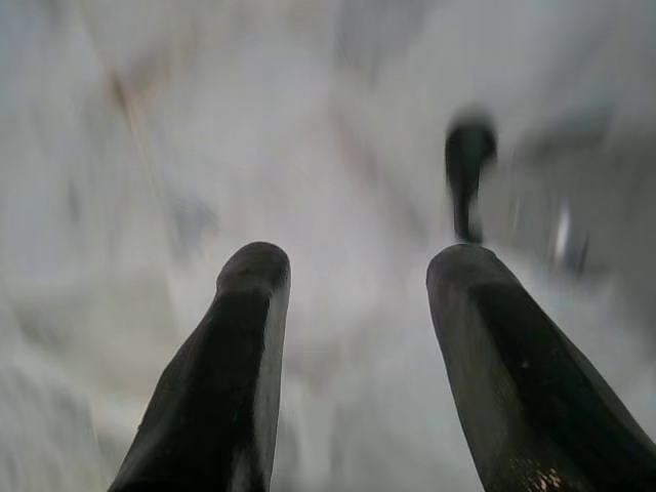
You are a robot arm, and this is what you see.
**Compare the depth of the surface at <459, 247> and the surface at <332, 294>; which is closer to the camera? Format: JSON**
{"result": "surface at <459, 247>"}

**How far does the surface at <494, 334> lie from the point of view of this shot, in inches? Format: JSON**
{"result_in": 2.6}

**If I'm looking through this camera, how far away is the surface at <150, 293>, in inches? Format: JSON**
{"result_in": 29.0}

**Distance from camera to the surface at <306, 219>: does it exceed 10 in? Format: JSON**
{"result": true}

